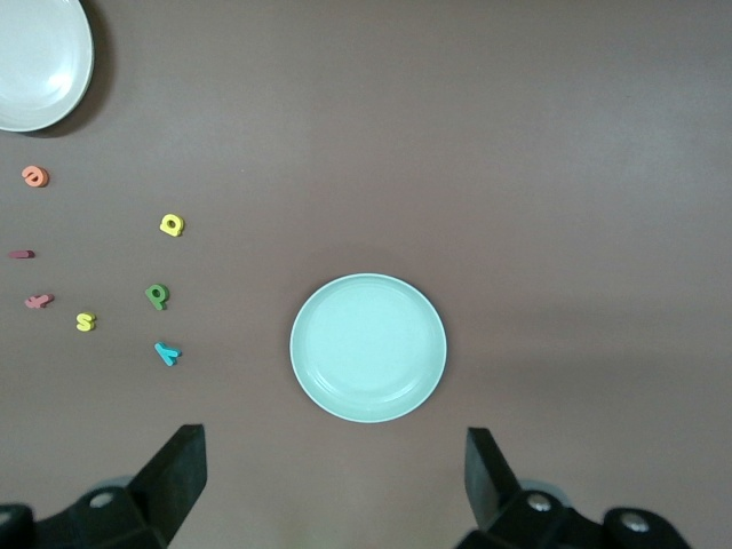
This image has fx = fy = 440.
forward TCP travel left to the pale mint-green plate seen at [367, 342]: 413 millimetres
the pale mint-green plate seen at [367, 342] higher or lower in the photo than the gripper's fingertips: higher
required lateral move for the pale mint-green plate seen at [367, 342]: right
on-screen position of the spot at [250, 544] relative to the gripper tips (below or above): below
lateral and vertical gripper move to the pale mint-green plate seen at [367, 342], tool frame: right 13 millimetres, down 75 millimetres
